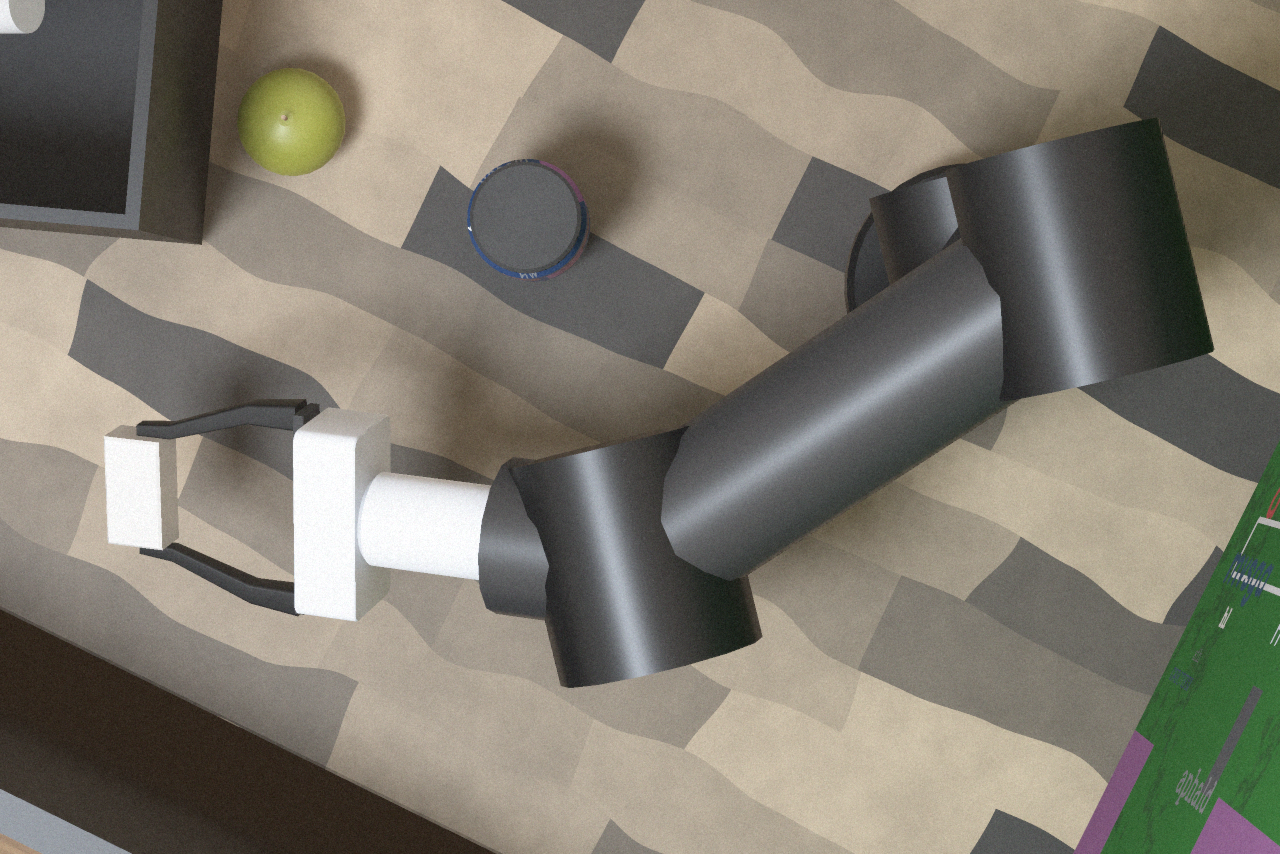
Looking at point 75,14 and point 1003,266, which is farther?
point 75,14

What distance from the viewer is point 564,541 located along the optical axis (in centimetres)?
157.5

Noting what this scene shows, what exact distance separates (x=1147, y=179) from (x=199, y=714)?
2.761 feet

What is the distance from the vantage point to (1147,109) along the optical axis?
1.823 meters

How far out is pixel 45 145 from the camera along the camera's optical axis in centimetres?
182.6

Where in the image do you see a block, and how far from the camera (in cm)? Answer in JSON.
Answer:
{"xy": [140, 489], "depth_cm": 168.0}

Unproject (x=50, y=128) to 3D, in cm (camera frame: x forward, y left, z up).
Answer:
(182.6, 33.7, 17.1)

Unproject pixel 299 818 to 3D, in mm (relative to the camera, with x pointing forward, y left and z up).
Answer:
(1898, 202, -233)

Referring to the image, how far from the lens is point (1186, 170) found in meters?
1.824

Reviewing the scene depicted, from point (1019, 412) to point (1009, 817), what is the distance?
0.233 meters

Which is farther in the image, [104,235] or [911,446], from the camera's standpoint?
[104,235]

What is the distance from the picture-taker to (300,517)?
64.57 inches

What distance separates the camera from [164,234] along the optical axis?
5.553 ft

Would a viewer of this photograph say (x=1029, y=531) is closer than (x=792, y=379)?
No

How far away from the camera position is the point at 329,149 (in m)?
1.788

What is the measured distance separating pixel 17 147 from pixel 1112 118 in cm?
62.6

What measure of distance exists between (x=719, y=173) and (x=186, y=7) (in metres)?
0.323

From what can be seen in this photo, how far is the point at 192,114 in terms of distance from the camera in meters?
1.752
